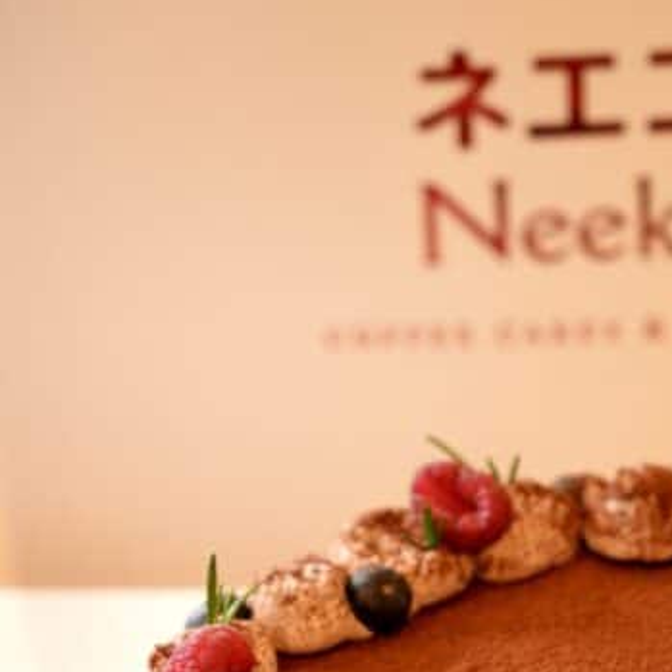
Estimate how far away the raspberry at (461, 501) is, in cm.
74.1
